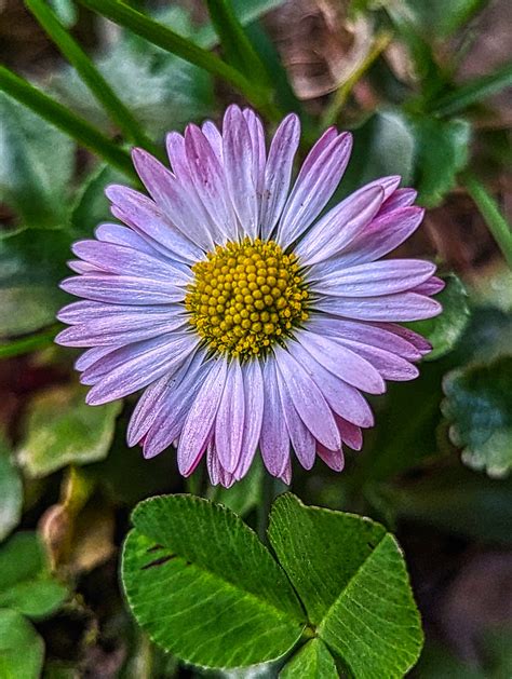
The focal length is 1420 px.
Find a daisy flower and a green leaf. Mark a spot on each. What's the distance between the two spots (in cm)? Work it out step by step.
Daisy flower: pixel (248, 300), depth ≈ 8.9 cm
Green leaf: pixel (206, 584), depth ≈ 8.7 cm
Gap across the image ≈ 1.8 cm
Depth gap = 8.9 - 8.7 = 0.2 cm
Distance = √(gap across the image² + depth gap²) = √(1.8² + 0.2²) = 1.8 cm
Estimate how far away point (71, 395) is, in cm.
11.5
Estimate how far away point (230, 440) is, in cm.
8.5
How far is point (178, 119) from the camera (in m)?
0.112
